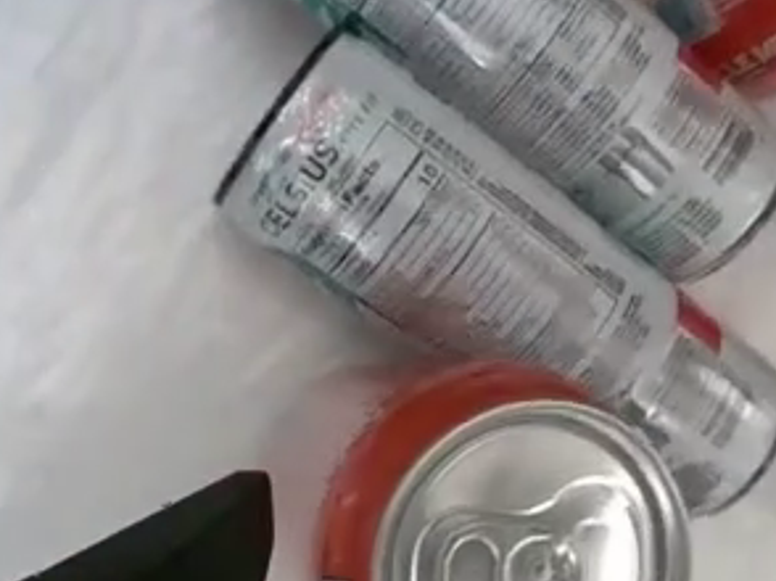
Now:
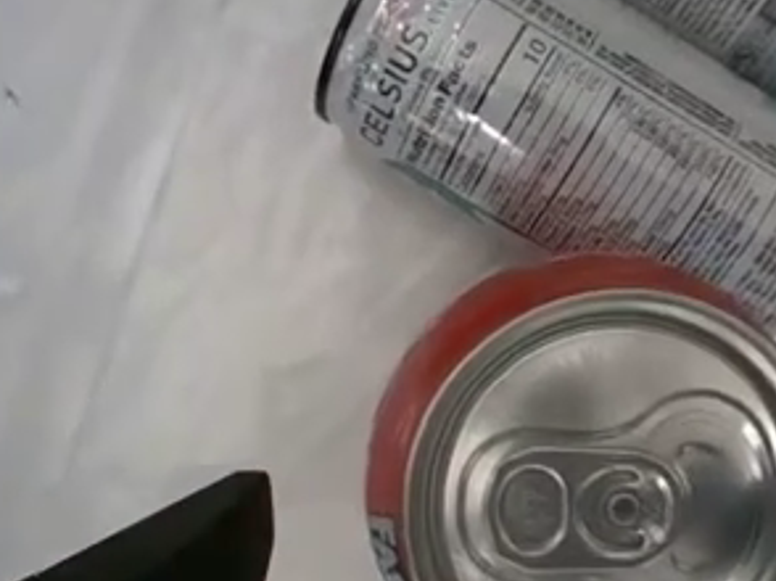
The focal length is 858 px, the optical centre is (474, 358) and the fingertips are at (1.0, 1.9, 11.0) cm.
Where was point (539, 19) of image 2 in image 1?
[433, 148]
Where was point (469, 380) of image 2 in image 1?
[429, 467]
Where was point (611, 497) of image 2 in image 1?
[531, 563]
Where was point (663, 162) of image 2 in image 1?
[527, 276]
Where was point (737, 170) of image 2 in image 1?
[582, 288]
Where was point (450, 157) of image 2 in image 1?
[344, 255]
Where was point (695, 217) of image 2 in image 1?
[548, 323]
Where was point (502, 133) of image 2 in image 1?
[395, 240]
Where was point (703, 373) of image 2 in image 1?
[598, 467]
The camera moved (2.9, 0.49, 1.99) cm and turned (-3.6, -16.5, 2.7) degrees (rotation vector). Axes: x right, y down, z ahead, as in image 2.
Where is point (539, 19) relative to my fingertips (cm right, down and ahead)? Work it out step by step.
Match in image 1: (433, 148)
Lens distortion: small
Corrected for the turn = (433, 148) rotated by (3.6, 16.5, -2.7) degrees = (674, 79)
Parallax in x = 674 - 539 = 135 px
Pixels from centre = 674 - 474 = 200 px
Depth = (focal length * move right - pixels from centre * move ahead) / parallax = (858 * 2.9 - 200 * 1.99) / 135 = (2488.2 - 398) / 135 = 2090.2 / 135 = 15.5 cm
Right of the camera = (x - centre x) * depth / focal length = (539 - 474) * 15.5 / 858 = 1.2 cm
Down from the camera = (y - centre y) * depth / focal length = (19 - 358) * 15.5 / 858 = -6.1 cm
From the fingertips = (right, down, depth) - fingertips = (1.2, -6.1, 15.5) - (1.0, 1.9, 11.0) = (0.2, -8.0, 4.5) cm
Would the fingertips close on that exact spot? no
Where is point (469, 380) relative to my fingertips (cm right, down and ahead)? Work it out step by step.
Match in image 1: (429, 467)
Lens distortion: small
Corrected for the turn = (429, 467) rotated by (3.6, 16.5, -2.7) degrees = (684, 411)
Parallax in x = 684 - 469 = 215 px
Pixels from centre = 684 - 474 = 210 px
Depth = (focal length * move right - pixels from centre * move ahead) / parallax = (858 * 2.9 - 210 * 1.99) / 215 = (2488.2 - 417.9) / 215 = 2070.3 / 215 = 9.6 cm
Right of the camera = (x - centre x) * depth / focal length = (469 - 474) * 9.6 / 858 = -0.1 cm
Down from the camera = (y - centre y) * depth / focal length = (380 - 358) * 9.6 / 858 = 0.2 cm
From the fingertips = (right, down, depth) - fingertips = (-0.1, 0.2, 9.6) - (1.0, 1.9, 11.0) = (-1.1, -1.7, -1.4) cm
Would the fingertips close on that exact spot? no
